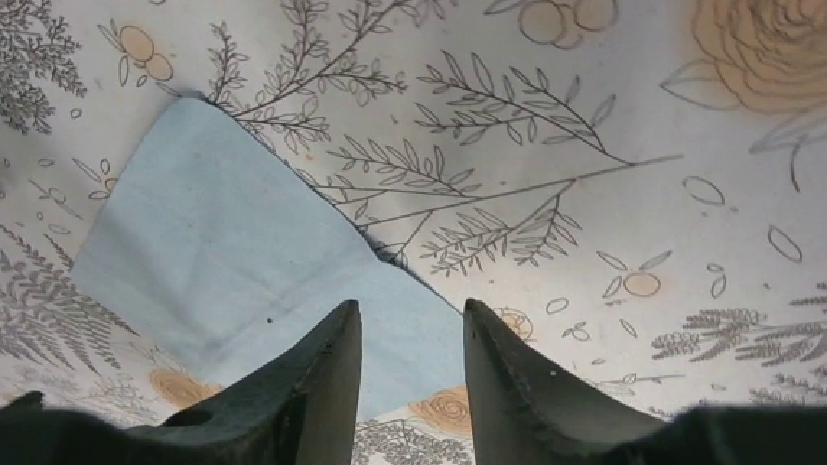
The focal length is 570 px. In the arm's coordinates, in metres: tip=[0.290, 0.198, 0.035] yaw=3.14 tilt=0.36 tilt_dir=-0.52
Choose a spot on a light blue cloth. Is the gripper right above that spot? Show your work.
Light blue cloth: at (212, 249)
Spot straight below the gripper: (437, 254)
Offset right in the image ≈ -0.081 m
Offset up in the image ≈ -0.017 m
Image right, in the arm's axes = (cos(yaw), sin(yaw)) = (cos(3.14), sin(3.14)) = (-1.000, 0.002)
Image up, in the arm's axes = (-sin(yaw), cos(yaw)) = (-0.002, -1.000)
Move = offset right × image right + offset up × image up = -0.081 × (-1.000, 0.002) + (-0.017) × (-0.002, -1.000) = (0.081, 0.017) m
New position = tip + move = (0.290, 0.198) + (0.081, 0.017) = (0.371, 0.215) m
Distance to move = √(0.081² + 0.017²) = 0.083 m
Lined up (within 0.02 m)? 0.083 ≥ 0.02, so no
